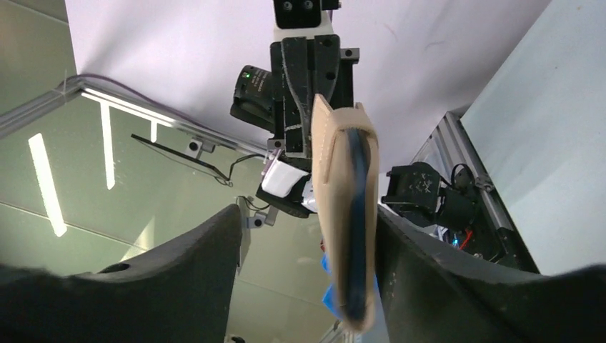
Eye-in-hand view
[request] From the camera's viewpoint, is the surface at [222, 156] closer in than the surface at [279, 138]? Reply YES or NO.
[reply] NO.
[request] Depth estimate for the surface at [229, 168], please. In centimetres, please. Reply in plain English.
[reply] The distance from the camera to the surface at [229, 168] is 94.3 centimeters.
[request] Are the camera and the surface at [448, 218] separated by more than 100 centimeters? Reply YES or NO.
[reply] NO.
[request] i need the depth for the surface at [552, 229]
In centimetres, please. Reply in plain English.
[reply] The depth of the surface at [552, 229] is 36.6 centimeters.
[request] Depth of the surface at [399, 46] from the viewer, in centimetres? Reply in plain English.
[reply] The surface at [399, 46] sits 66.1 centimeters from the camera.
[request] Tell me the distance between the surface at [399, 46] and the surface at [222, 156]. In centimetres, please. Reply in plain English.
[reply] The vector from the surface at [399, 46] to the surface at [222, 156] has a length of 56.0 centimeters.
[request] What distance separates the surface at [345, 173] from the camera, in centimetres? Reply in plain English.
[reply] In camera coordinates, the surface at [345, 173] has a depth of 10.4 centimeters.
[request] What's the spatial distance between the surface at [229, 168] and the surface at [552, 229], in centimetres? Reply in plain English.
[reply] Measured in 3D, the distance from the surface at [229, 168] to the surface at [552, 229] is 78.9 centimeters.
